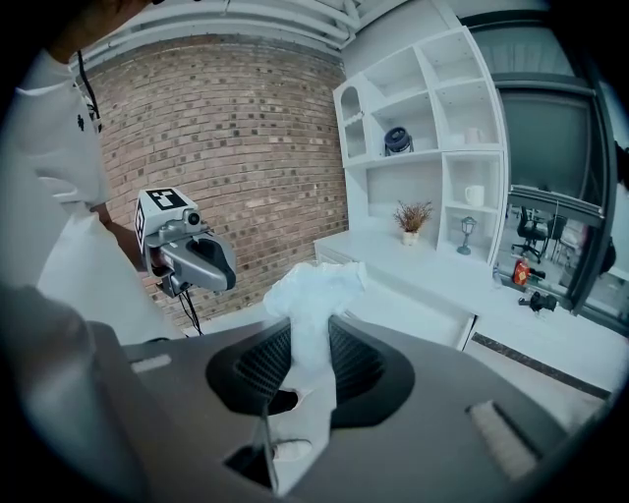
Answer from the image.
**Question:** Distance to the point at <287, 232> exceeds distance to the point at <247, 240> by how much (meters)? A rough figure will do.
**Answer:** 0.15

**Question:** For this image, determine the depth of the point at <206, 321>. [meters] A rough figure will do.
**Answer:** 0.91

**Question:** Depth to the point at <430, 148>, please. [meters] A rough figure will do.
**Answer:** 0.69

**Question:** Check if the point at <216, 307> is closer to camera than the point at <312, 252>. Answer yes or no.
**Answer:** yes

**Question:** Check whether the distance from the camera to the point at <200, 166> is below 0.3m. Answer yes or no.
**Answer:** no

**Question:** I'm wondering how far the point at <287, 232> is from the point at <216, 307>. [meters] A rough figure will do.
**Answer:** 0.78

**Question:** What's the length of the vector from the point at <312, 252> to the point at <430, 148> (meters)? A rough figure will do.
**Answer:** 1.16

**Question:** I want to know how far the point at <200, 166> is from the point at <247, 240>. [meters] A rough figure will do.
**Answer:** 0.55

